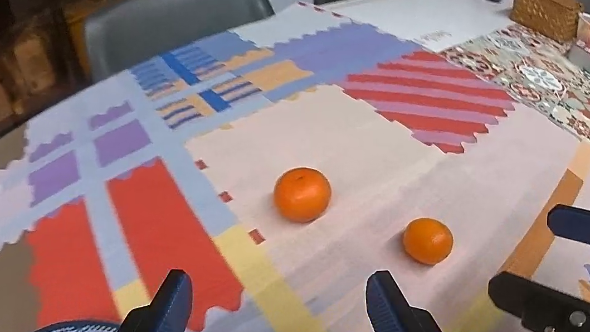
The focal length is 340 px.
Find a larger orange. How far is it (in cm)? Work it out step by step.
Position in the image: (303, 193)
Endpoints: (273, 195), (331, 195)
Size in pixels = 331 − 273 = 58 px
True size ≈ 4.0 cm
Depth = focal length × true size ÷ size in pixels = 340 × 4.0 ÷ 58 = 23.4 cm
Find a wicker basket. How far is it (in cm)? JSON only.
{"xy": [544, 9], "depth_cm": 52.6}
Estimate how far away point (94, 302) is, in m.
0.214
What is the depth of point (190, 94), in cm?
40.4
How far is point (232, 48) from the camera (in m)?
0.494
